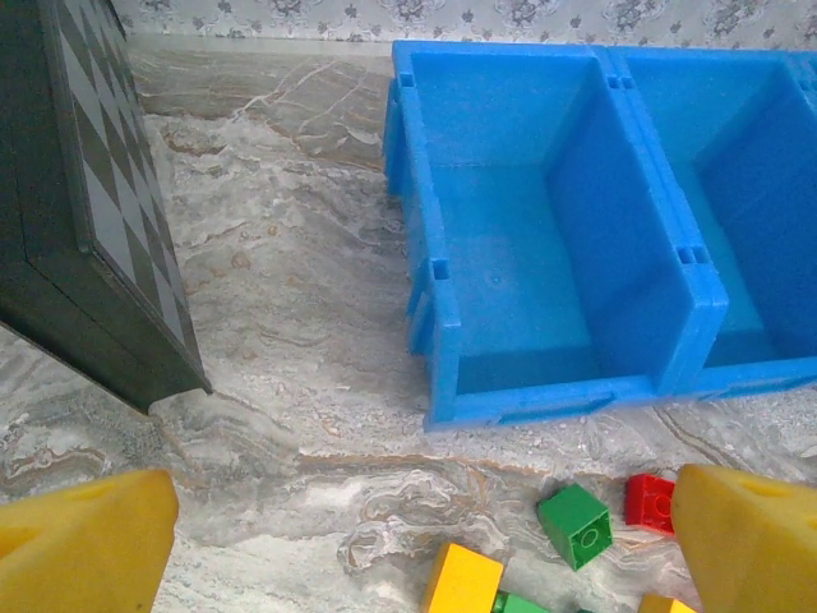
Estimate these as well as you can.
In the end effector's frame, where vertically is the green brick at <575, 525> compared with the gripper's line of pointing?
A) up by 17.0 centimetres
B) down by 17.0 centimetres
B)
Looking down the gripper's axis, how far ahead of the tips is the red brick at <651, 502>?
A) 16.1 centimetres
B) 7.7 centimetres
A)
Self-check: in my camera frame, up or down to aim at the red brick at <651, 502>?
A) up
B) down
B)
left or right for the red brick at <651, 502>
A) left
B) right
B)
fingers to the yellow brick at <461, 580> how far
A) 21.2 centimetres
B) 5.7 centimetres
C) 11.0 centimetres
A)
How far ahead of your fingertips is the green brick at <575, 525>, counting only the way the gripper faces?
A) 20.4 centimetres
B) 14.1 centimetres
C) 29.5 centimetres
B)
L/R offset to the green brick at <575, 525> from the tips?
A) left by 9.1 centimetres
B) right by 9.1 centimetres
B)
